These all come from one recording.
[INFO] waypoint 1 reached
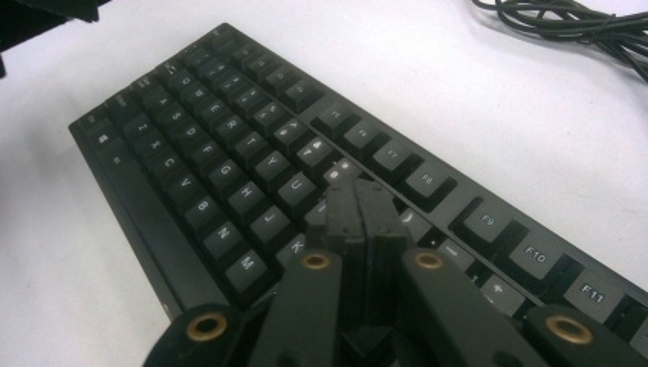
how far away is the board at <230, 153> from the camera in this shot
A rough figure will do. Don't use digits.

One hundred seventy-two millimetres

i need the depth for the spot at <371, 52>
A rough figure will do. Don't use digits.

Two hundred twenty-four millimetres

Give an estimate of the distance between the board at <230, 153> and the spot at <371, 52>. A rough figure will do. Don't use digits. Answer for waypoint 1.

One hundred twenty-one millimetres

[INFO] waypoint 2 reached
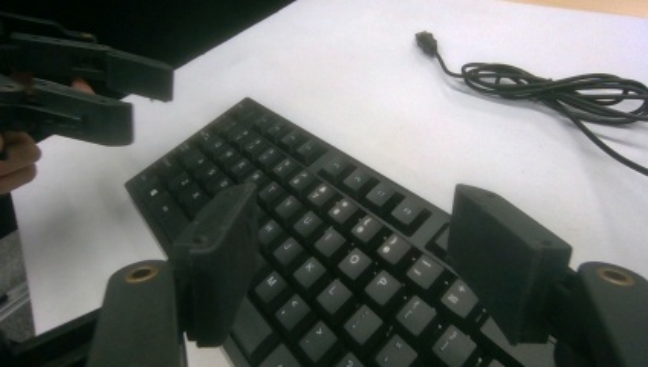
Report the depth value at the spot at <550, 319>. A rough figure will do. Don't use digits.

Seventy millimetres

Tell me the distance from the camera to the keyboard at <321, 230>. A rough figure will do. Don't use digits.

One hundred eighty-eight millimetres

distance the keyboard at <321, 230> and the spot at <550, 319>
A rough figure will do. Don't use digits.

One hundred twenty-eight millimetres

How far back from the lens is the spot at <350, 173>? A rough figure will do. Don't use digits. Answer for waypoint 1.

One hundred forty-seven millimetres

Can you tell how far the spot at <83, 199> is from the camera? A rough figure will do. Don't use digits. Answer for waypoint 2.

Two hundred eighty-seven millimetres

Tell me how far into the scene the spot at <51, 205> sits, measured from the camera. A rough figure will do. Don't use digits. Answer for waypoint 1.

One hundred ninety-six millimetres

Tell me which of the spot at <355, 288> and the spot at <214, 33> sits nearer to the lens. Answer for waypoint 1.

The spot at <355, 288>

